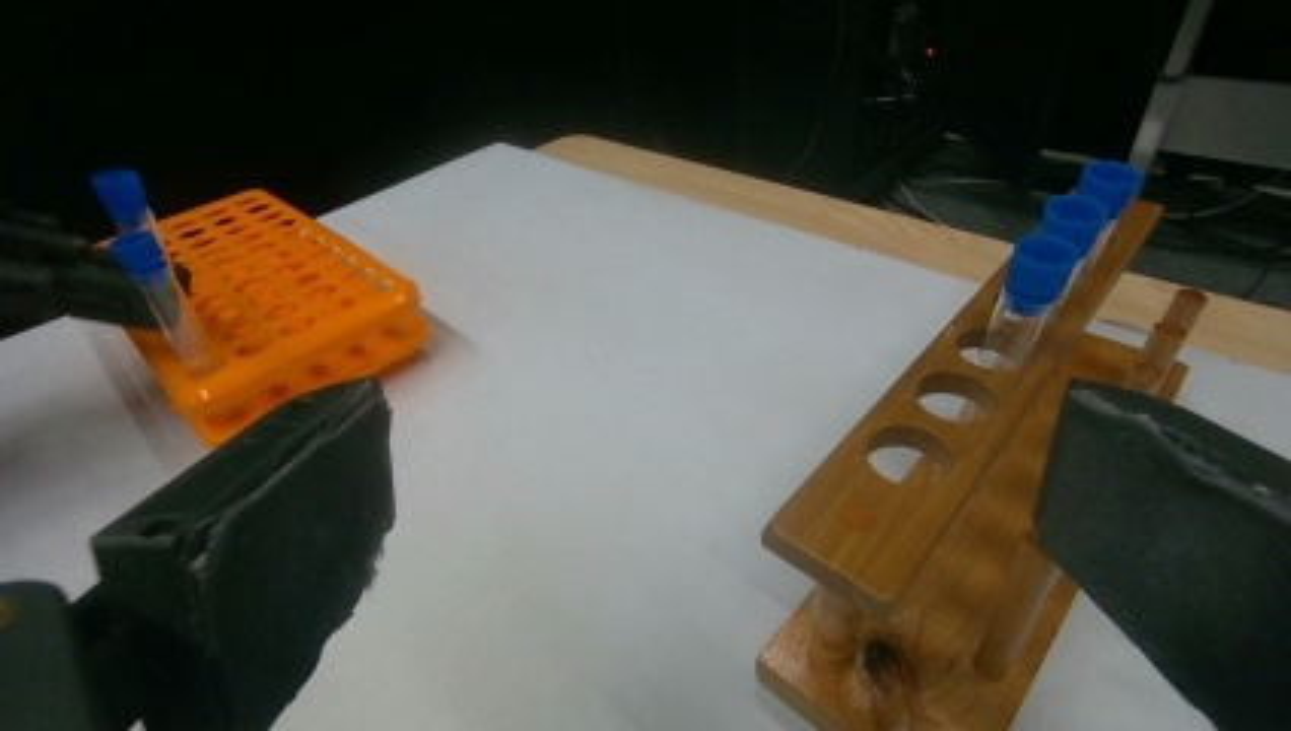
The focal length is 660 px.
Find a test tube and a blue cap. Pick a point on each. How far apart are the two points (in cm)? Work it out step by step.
Test tube: at (135, 248), depth ≈ 26.9 cm
Blue cap: at (1073, 220), depth ≈ 20.4 cm
Offset in the image plane ≈ 34.1 cm
Depth offset = 26.9 - 20.4 = 6.5 cm
Straight-line distance = sqrt(offset in the image plane^2 + depth offset^2) = sqrt(34.1^2 + 6.5^2) = 34.7 cm
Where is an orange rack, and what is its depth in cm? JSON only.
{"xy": [312, 318], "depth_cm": 34.2}
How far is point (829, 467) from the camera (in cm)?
18.0
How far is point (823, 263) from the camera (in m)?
0.427
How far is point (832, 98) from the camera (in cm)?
149.1
